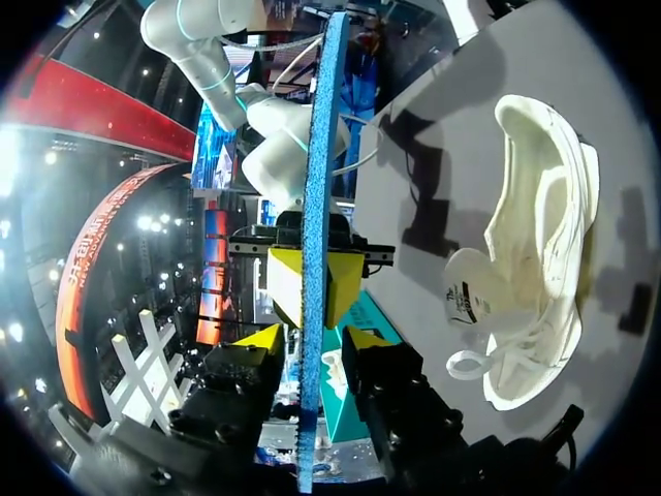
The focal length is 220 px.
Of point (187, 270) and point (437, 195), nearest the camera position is point (437, 195).
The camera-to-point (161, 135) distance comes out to 299 cm.
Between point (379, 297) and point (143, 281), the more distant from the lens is point (143, 281).
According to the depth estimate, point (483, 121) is 22 cm from the camera.
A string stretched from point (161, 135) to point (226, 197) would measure 240 cm.
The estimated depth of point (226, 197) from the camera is 508 cm.
